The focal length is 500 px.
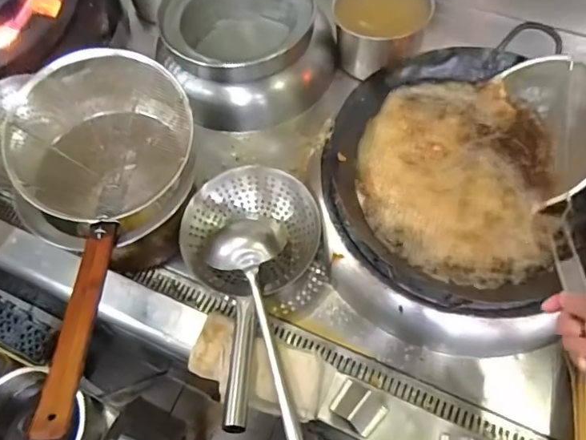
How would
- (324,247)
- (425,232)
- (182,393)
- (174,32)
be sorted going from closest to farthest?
(425,232)
(324,247)
(174,32)
(182,393)

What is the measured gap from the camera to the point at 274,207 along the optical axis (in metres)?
0.87

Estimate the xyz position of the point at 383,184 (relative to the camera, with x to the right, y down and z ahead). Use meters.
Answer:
(0.134, -0.052, 0.743)

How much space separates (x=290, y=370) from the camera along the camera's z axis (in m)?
0.72

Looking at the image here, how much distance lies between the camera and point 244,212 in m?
0.89

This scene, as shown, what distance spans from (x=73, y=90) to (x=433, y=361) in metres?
0.80

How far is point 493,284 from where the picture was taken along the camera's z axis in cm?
67.2

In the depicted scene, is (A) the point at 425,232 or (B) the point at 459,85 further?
(B) the point at 459,85

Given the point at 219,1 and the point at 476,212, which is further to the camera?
the point at 219,1

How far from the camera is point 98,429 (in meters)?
0.72

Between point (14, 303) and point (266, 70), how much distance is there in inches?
45.97

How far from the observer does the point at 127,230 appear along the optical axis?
2.466 ft

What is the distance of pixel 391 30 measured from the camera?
0.96 m

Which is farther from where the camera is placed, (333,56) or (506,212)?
(333,56)

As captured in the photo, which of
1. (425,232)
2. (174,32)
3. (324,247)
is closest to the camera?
(425,232)

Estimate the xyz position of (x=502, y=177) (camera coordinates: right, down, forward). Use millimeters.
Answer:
(308, -62, 739)

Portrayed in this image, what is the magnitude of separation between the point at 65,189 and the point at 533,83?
30.62 inches

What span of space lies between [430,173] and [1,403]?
0.69 m

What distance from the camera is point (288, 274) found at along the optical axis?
0.81 metres

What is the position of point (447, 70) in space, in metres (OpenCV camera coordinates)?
(0.250, -0.242, 0.820)

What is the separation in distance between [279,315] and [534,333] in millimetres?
447

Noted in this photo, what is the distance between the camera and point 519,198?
0.72m

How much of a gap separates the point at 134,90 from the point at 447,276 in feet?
1.86
